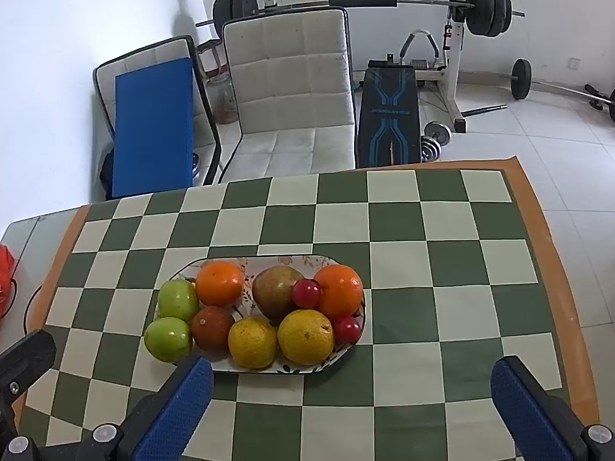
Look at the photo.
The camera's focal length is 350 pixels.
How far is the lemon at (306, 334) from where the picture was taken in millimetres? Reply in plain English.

Estimated at 351 mm.

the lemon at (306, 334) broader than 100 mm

no

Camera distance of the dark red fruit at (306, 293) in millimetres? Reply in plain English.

376 mm.

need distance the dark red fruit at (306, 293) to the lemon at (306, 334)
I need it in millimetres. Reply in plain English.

Around 47 mm.

